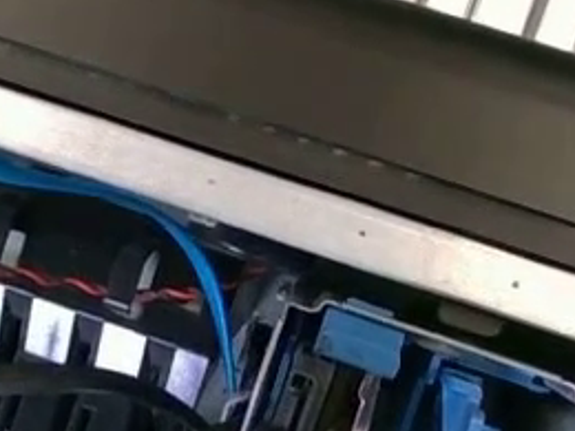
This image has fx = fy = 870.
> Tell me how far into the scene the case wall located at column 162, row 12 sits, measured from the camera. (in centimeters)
15.9 centimeters
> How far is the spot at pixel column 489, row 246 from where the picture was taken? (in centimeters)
15.8 centimeters
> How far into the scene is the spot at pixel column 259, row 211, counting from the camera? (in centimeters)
15.8 centimeters
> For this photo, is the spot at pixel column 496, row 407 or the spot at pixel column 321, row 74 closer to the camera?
the spot at pixel column 321, row 74
